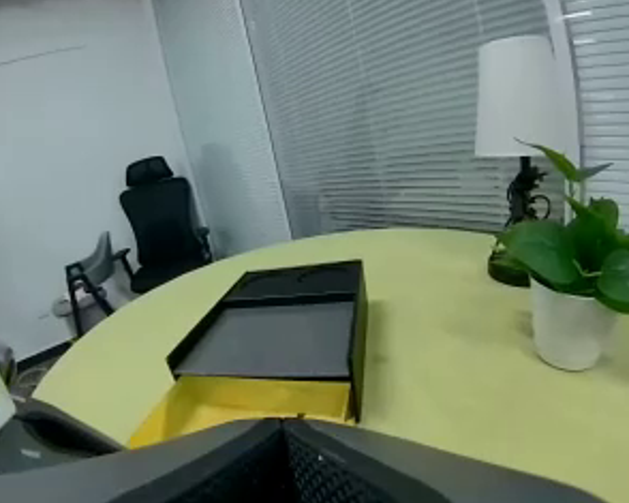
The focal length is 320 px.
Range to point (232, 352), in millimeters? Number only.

356

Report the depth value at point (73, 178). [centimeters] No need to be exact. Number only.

188

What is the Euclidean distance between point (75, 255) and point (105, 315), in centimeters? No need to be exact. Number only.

50

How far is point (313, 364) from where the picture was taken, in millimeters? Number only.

309

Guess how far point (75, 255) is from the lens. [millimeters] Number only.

1964

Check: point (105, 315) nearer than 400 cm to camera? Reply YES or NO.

YES

